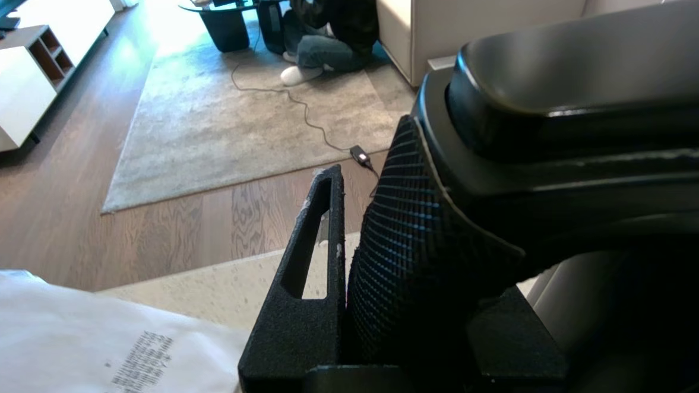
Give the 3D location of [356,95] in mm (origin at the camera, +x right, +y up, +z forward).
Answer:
(36, 570, 2162)

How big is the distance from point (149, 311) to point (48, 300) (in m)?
0.11

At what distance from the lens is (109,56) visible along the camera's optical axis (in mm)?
2912

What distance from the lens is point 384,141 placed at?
184.6cm

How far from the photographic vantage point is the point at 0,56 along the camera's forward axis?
2.04m

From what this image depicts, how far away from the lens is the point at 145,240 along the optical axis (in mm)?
1558

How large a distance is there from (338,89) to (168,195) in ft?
3.58

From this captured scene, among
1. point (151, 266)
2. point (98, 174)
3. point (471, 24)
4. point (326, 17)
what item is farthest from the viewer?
point (326, 17)

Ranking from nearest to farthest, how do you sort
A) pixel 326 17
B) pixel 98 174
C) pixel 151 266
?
pixel 151 266 → pixel 98 174 → pixel 326 17

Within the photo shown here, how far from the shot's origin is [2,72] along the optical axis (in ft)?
6.36

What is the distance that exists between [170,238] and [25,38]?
1.74 meters

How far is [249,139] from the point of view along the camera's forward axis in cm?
198.4

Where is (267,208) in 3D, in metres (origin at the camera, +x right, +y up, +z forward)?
(-0.349, -0.049, 1.619)

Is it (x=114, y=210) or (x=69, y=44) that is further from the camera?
(x=69, y=44)

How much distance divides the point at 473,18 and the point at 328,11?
0.84 m

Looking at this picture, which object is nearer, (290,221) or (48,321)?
(48,321)

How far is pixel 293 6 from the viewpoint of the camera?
219.2 centimetres

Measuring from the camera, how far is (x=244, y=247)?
147.6 centimetres

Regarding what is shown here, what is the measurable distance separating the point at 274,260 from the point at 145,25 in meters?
3.71

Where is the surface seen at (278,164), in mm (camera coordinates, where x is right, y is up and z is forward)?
(-341, 154, 1820)

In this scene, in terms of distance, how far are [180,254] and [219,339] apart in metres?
1.29

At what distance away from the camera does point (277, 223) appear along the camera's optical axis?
1553mm

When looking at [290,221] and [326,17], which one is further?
[326,17]
